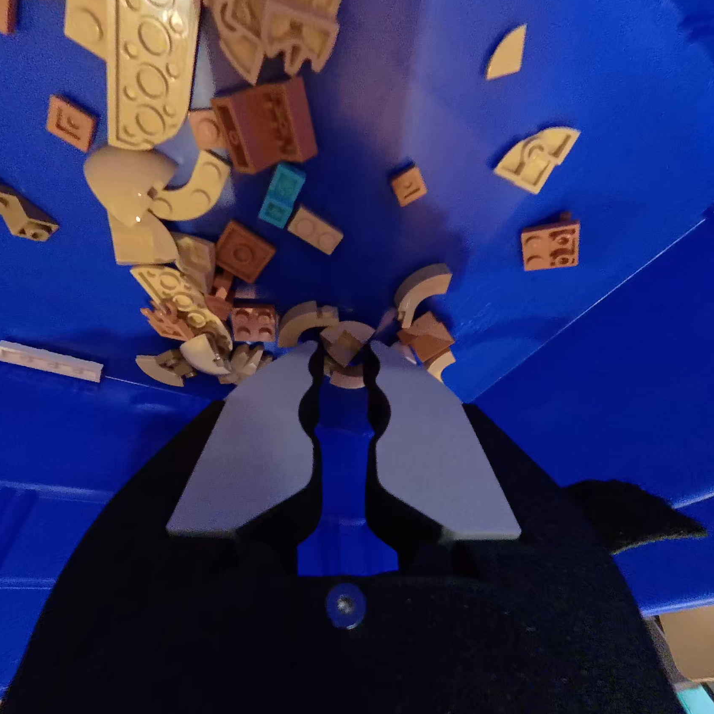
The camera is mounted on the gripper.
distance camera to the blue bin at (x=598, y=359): 14.2 centimeters.
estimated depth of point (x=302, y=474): 7.3 centimeters.
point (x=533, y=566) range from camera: 5.8 centimeters.
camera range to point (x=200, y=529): 6.1 centimeters.
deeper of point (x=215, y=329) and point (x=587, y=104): Point (x=215, y=329).
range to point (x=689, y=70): 9.4 centimeters.
